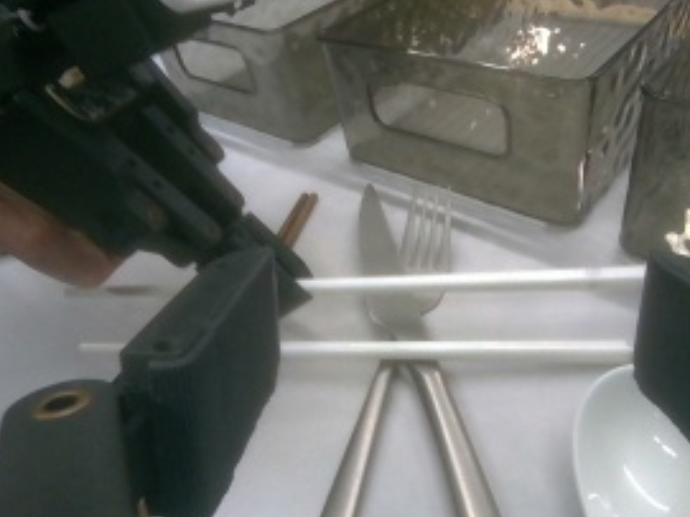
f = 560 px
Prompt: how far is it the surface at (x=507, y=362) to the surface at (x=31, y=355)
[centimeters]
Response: 21.3cm

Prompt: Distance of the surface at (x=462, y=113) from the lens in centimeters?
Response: 26.7cm

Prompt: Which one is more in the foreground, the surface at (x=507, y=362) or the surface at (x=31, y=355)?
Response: the surface at (x=507, y=362)

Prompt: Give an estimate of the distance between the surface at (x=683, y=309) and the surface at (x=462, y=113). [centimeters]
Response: 20.5cm

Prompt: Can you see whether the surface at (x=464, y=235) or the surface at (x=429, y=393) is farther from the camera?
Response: the surface at (x=464, y=235)

